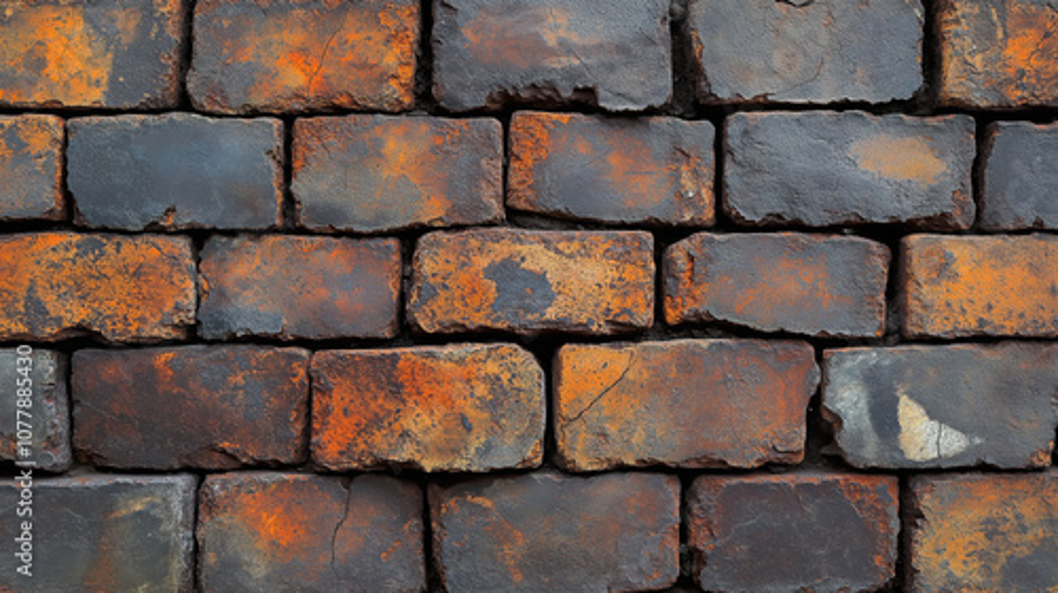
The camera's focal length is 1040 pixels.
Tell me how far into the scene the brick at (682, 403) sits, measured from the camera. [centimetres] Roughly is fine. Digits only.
87
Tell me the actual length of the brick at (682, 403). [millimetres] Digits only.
215
